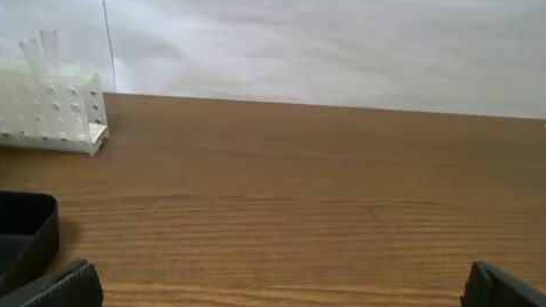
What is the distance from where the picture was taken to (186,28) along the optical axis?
57.7 centimetres

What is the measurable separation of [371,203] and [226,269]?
0.606 ft

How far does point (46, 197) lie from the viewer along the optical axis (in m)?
0.320

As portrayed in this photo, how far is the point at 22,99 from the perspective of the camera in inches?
16.62

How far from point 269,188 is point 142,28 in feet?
1.076

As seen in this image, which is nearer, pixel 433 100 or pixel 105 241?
pixel 105 241

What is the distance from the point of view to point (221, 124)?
0.558 metres

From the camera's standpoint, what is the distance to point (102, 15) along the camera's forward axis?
0.562 meters

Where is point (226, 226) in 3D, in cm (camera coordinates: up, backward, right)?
(-7.2, -37.0, -4.5)

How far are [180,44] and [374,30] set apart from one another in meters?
0.300

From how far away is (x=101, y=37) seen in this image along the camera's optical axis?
577 millimetres

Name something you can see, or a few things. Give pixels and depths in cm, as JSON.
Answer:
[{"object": "rack", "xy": [19, 107], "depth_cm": 42.7}]

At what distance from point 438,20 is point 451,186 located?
10.89 inches

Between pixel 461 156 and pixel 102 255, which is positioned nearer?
pixel 102 255

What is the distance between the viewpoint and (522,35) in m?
0.603

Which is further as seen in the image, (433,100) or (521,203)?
(433,100)

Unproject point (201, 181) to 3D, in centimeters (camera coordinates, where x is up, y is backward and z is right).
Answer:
(-3.3, -43.1, -8.1)

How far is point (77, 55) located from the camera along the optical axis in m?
0.589
